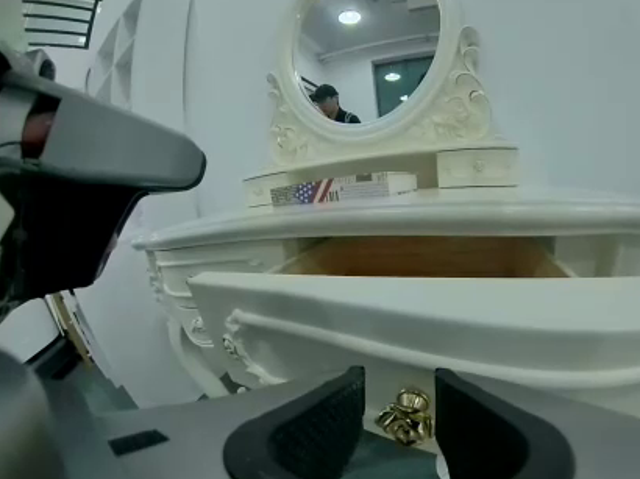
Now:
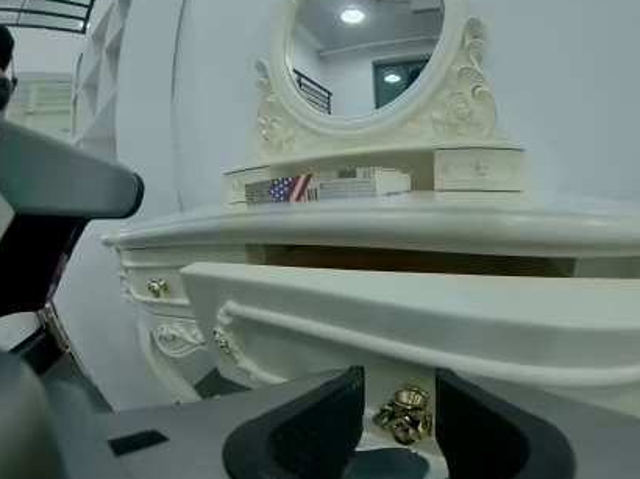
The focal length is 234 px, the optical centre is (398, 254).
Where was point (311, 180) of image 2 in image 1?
[332, 183]
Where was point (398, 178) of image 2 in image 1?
[406, 179]
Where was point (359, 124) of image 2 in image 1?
[367, 130]
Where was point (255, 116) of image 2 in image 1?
[269, 125]
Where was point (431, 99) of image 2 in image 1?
[432, 104]
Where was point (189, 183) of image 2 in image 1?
[206, 190]
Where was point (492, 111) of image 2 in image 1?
[488, 113]
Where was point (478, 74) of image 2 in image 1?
[474, 79]
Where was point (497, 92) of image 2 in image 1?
[492, 95]
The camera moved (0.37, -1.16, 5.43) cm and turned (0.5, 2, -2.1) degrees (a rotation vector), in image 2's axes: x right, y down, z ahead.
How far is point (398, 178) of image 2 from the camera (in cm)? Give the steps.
In image 1: (406, 179)
Lens distortion: small
Corrected for the turn = (406, 179) rotated by (-0.5, -2, 2.1) degrees = (401, 181)
Shift in x = 401 − 398 = 3 px, too small to triangulate
Depth ≈ 35.0 cm
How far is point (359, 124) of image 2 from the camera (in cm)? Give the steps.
In image 1: (367, 130)
Lens distortion: too large to triangulate
Depth ≈ 52.5 cm
